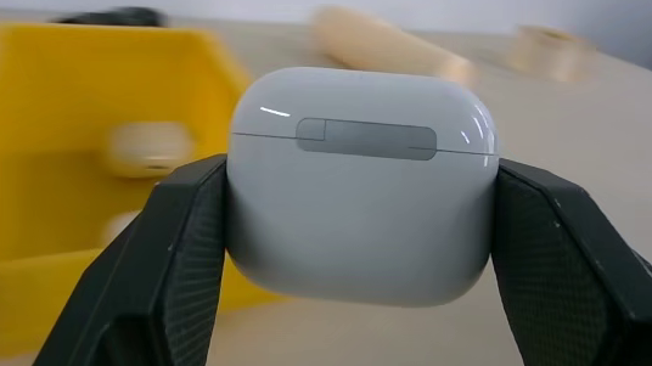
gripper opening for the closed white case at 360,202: 50 mm.
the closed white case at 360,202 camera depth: 87 mm.
